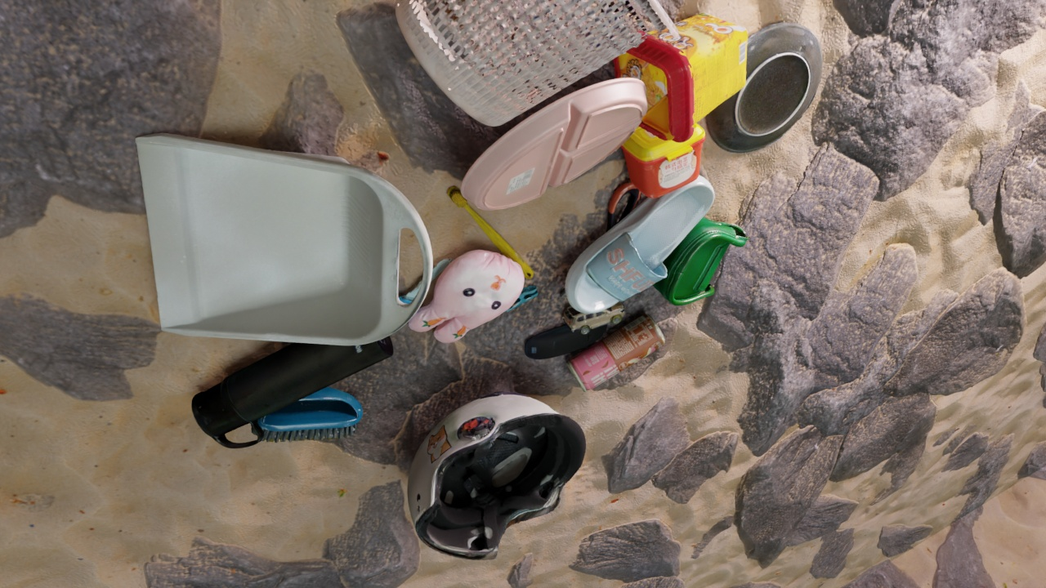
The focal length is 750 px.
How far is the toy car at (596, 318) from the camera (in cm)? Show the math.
Opposite edges: (562, 318), (623, 317)
True size parallel to the image plane ~ 8.8 cm
Size in pixels = sqrt((623 - 562)**2 + (318 - 317)**2) = 61 px
Depth = focal length * true size / size in pixels = 750 * 8.8 / 61 = 108.2 cm
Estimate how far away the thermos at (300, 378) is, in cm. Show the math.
Opposite edges: (194, 417), (392, 344)
True size parallel to the image plane ~ 25.7 cm
Size in pixels = sqrt((392 - 194)**2 + (417 - 344)**2) = 211 px
Depth = focal length * true size / size in pixels = 750 * 25.7 / 211 = 91.4 cm
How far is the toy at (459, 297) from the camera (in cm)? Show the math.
Opposite edges: (500, 253), (441, 342)
True size parallel to the image plane ~ 13.9 cm
Size in pixels = sqrt((500 - 441)**2 + (342 - 253)**2) = 107 px
Depth = focal length * true size / size in pixels = 750 * 13.9 / 107 = 97.4 cm
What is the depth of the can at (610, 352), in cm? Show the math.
Opposite edges: (575, 378), (659, 327)
True size parallel to the image plane ~ 15.0 cm
Size in pixels = sqrt((659 - 575)**2 + (378 - 327)**2) = 98 px
Depth = focal length * true size / size in pixels = 750 * 15.0 / 98 = 114.8 cm
